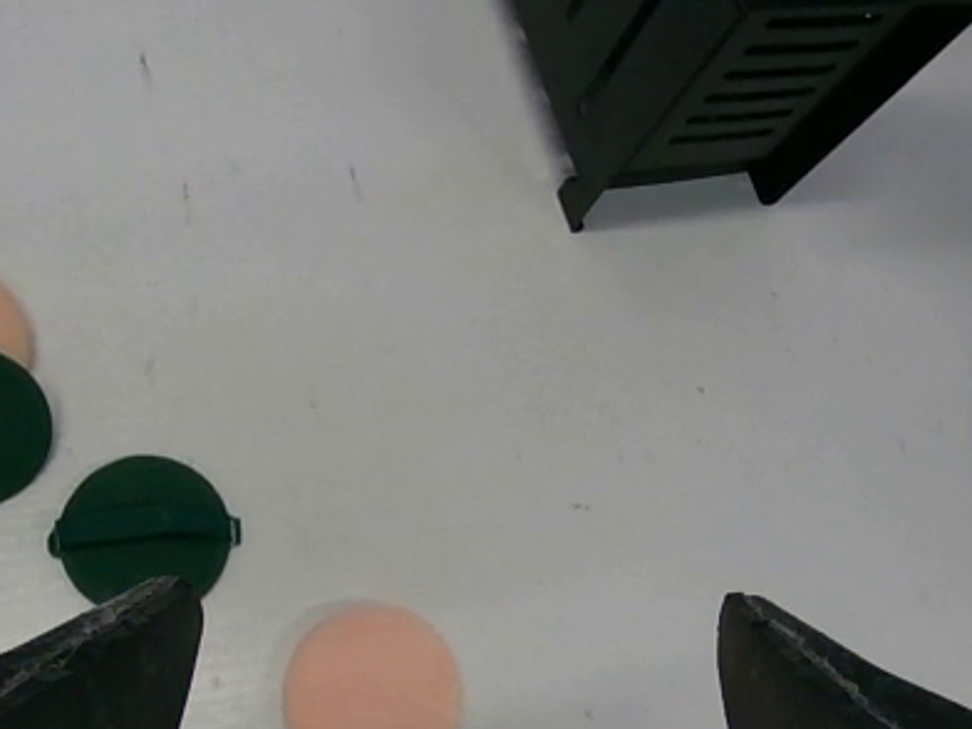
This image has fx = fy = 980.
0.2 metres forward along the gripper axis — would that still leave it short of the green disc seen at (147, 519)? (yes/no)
No
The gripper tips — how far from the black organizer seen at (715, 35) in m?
0.234
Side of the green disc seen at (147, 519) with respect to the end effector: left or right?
left
